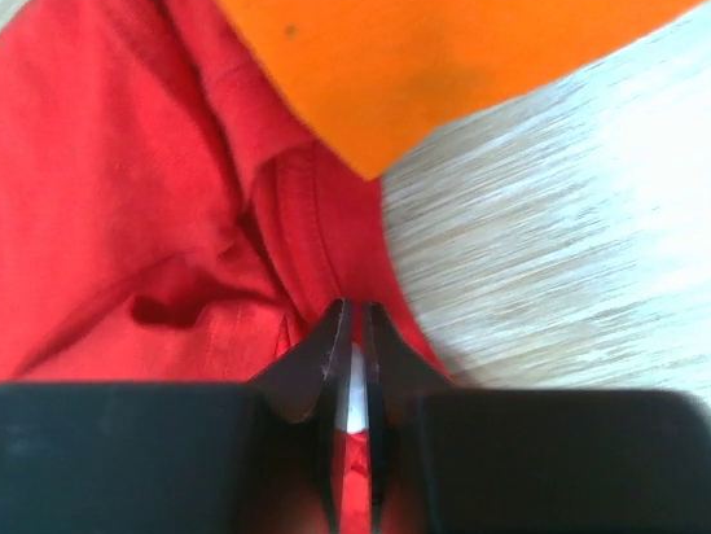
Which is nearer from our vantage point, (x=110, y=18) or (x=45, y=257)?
(x=110, y=18)

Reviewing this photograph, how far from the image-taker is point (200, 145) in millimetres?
129

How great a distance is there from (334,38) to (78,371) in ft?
0.469

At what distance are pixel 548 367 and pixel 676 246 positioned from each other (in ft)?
0.162

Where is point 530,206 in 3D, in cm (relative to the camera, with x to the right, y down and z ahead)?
(4.6, -1.6, 13.1)

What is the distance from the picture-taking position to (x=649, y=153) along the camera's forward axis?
119 millimetres

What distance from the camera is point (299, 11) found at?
0.093 m

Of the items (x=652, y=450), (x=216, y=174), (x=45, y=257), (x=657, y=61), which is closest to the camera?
(x=652, y=450)

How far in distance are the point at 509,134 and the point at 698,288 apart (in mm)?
65

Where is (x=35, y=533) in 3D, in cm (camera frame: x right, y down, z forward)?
(-1.9, 1.6, 3.0)

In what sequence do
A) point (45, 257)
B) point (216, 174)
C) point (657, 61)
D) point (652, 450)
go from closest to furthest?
point (652, 450), point (657, 61), point (216, 174), point (45, 257)

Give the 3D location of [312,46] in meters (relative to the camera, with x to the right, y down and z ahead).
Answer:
(-0.008, -0.043, 0.097)

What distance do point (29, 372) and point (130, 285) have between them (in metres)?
0.065

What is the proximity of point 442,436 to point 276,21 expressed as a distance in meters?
0.085

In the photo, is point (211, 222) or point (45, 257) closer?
point (211, 222)

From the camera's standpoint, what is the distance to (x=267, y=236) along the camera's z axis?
0.462ft

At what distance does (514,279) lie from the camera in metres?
0.142

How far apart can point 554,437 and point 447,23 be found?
7.9 cm

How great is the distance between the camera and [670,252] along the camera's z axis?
12.8 cm

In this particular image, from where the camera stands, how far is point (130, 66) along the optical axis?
123 mm

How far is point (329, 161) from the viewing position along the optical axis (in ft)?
0.436

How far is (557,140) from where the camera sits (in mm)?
123

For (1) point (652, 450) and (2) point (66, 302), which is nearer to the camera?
(1) point (652, 450)
